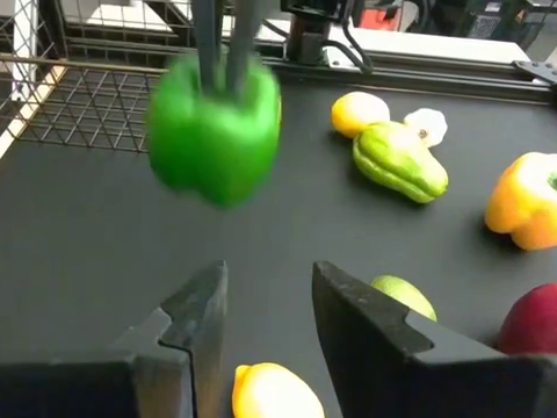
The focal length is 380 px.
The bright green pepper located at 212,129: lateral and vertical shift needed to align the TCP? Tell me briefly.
Move the gripper 2.2 centimeters left and 2.9 centimeters up.

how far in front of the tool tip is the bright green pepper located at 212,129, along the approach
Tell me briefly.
8.9 centimeters ahead.

